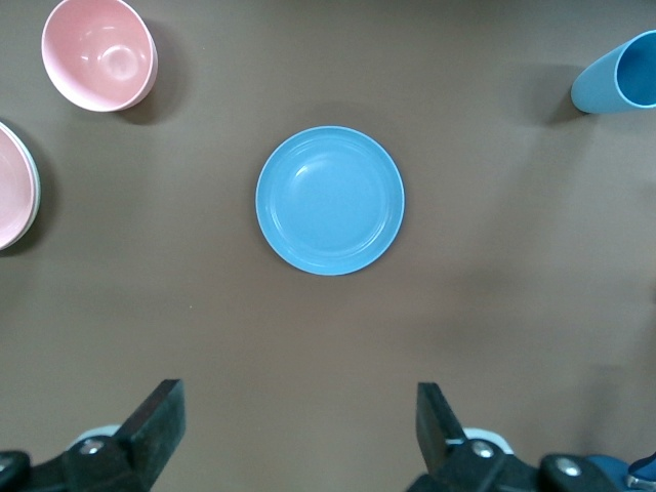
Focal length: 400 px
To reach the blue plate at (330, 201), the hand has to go right.
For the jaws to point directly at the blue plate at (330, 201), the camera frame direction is up.
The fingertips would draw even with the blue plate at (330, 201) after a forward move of 39.6 centimetres.
